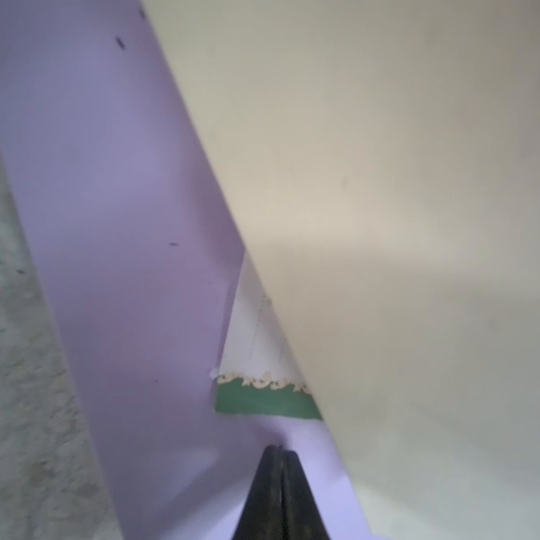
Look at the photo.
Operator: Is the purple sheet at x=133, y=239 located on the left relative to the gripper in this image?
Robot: Yes.
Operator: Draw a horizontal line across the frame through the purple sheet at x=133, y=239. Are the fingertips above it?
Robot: No.
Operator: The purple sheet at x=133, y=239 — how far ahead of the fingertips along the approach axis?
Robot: It's 1.2 centimetres.
